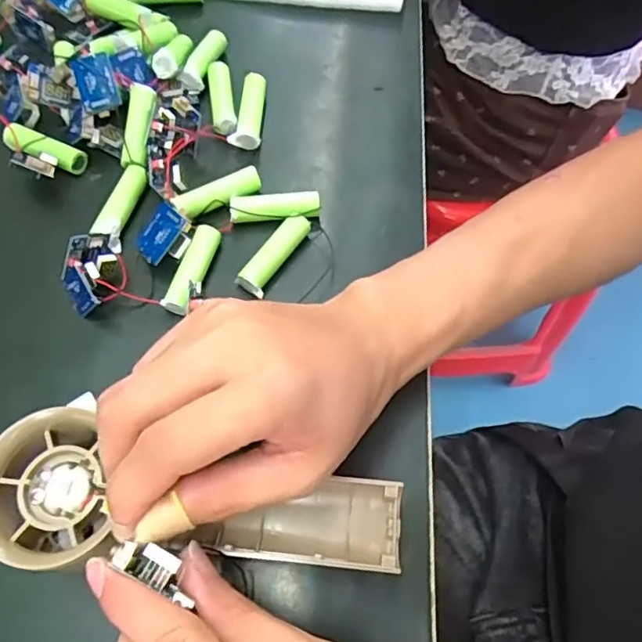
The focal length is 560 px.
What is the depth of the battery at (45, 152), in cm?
32.8
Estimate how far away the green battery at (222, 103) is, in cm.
34.9
